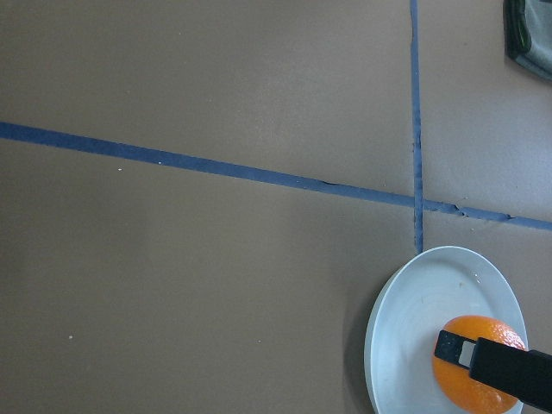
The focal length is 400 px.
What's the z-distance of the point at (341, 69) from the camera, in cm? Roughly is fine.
~36 cm
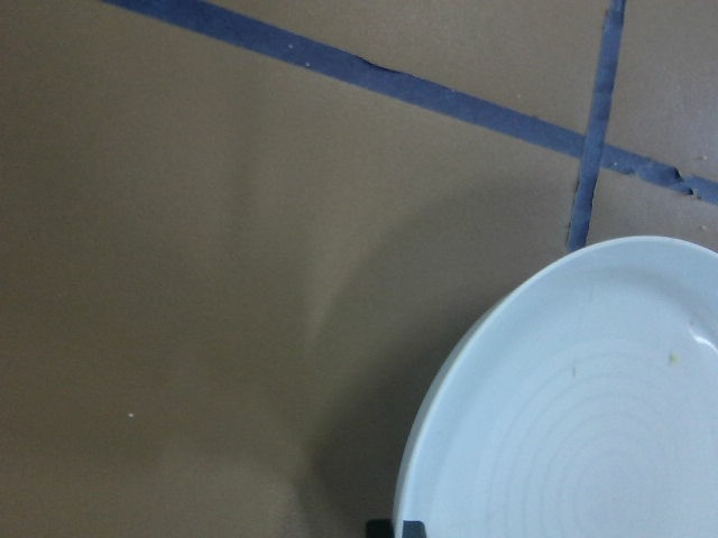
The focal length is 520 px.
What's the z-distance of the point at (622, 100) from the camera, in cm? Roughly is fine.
~21 cm
